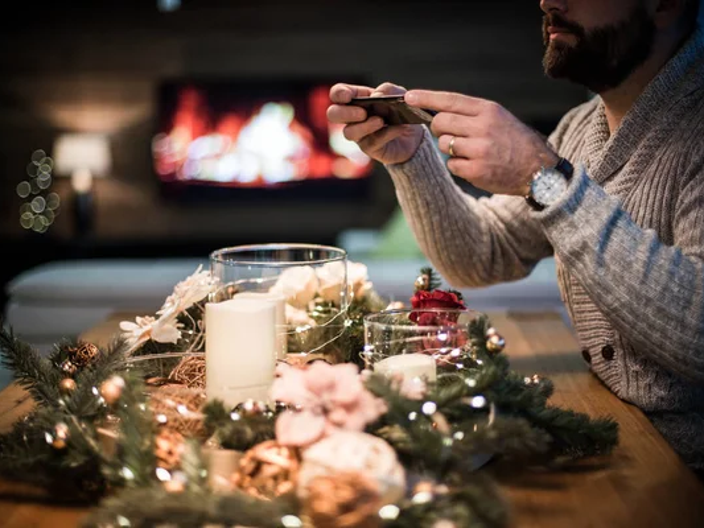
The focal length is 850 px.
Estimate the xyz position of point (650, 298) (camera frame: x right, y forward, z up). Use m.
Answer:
(0.37, 1.05, -0.04)

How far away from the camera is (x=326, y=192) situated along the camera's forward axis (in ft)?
19.4

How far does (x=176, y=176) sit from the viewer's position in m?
5.89

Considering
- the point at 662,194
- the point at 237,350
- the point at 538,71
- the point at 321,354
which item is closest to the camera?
the point at 237,350

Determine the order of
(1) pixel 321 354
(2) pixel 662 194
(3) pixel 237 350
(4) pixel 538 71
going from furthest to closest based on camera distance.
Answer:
(4) pixel 538 71 → (2) pixel 662 194 → (1) pixel 321 354 → (3) pixel 237 350

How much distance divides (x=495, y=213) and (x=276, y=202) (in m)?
4.42

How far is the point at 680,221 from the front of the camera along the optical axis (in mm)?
1179

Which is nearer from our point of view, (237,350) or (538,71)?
(237,350)

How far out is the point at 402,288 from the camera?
8.72 ft

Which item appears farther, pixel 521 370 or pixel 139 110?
pixel 139 110

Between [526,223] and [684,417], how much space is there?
20.5 inches

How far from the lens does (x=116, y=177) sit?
6.06m

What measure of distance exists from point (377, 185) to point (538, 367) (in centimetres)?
476

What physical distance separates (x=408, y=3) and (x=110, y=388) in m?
5.56

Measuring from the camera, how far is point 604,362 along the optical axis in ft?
3.95

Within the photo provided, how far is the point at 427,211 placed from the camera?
1.54 m

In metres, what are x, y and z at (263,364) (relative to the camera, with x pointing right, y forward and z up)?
(-0.09, 0.83, -0.10)

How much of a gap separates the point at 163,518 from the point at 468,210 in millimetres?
1080

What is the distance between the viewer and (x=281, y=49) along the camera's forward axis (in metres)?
5.96

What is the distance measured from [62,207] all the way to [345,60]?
7.44 feet

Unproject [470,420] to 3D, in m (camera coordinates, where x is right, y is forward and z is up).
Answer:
(0.11, 0.79, -0.15)

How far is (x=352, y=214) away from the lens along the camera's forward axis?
597 centimetres

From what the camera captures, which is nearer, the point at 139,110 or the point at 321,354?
the point at 321,354
